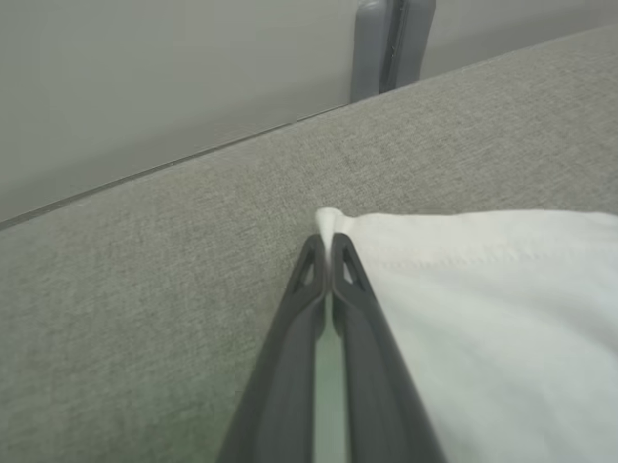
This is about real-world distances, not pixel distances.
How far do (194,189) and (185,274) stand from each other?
3.7 cm

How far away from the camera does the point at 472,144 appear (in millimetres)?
123

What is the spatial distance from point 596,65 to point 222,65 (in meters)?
0.357

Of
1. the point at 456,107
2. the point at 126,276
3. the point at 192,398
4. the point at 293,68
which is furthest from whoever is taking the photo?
the point at 293,68

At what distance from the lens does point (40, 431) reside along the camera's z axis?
9.4 centimetres

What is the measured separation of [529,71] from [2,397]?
9.91 inches

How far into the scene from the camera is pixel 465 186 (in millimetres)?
113

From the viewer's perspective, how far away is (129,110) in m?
0.394

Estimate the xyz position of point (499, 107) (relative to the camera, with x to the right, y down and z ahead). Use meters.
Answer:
(0.087, -0.057, 0.134)

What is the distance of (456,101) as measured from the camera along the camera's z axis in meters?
0.140

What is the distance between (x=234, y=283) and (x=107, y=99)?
37.9 centimetres

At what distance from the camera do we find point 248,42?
35.4cm

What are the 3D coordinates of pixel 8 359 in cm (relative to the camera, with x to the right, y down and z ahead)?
(-9.7, 4.1, 10.6)

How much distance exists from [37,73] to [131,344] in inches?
14.57

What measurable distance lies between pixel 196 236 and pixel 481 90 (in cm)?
14.4

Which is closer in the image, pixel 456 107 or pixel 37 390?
pixel 37 390

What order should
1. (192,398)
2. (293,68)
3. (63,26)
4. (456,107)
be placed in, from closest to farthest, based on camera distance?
(192,398) → (456,107) → (63,26) → (293,68)

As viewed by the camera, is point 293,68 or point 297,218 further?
point 293,68

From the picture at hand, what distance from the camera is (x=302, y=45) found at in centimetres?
37.4

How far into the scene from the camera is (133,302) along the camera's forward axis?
0.356 feet

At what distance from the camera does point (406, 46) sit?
1.319 feet

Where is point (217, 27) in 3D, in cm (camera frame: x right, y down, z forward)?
(-9.6, -21.6, 33.2)
